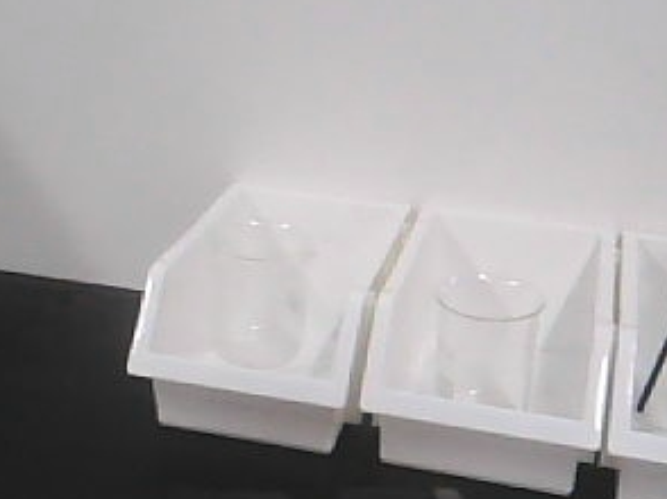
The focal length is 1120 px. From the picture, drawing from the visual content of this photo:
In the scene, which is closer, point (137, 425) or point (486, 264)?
point (137, 425)

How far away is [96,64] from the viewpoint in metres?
0.939

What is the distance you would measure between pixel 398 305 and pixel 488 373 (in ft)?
0.268

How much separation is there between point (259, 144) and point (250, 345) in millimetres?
169

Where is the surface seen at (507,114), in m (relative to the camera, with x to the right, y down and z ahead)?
(0.134, -0.105, 0.875)

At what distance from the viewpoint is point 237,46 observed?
2.966 ft

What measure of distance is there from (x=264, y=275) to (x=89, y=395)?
6.67 inches

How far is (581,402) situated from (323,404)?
166 millimetres

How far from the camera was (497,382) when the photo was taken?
0.782 m

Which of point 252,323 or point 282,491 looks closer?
point 282,491

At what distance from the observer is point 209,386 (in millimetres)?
747

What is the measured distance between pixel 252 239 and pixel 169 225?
0.103 metres

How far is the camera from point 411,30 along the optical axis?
86.6cm

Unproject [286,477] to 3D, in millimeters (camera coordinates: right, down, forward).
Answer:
(-31, 154, 750)

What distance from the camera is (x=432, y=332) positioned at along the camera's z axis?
79.9cm

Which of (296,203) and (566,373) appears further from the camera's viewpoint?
(296,203)

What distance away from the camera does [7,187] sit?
100.2cm

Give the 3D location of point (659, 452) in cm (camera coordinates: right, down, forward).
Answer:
(20.0, 12.5, 69.2)

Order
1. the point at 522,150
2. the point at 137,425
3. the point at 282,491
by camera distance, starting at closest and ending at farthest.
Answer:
the point at 282,491
the point at 137,425
the point at 522,150

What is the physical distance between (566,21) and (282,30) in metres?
0.219

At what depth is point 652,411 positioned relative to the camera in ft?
2.732

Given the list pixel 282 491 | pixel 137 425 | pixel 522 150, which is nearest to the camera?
pixel 282 491

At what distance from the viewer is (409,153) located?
90.5 centimetres
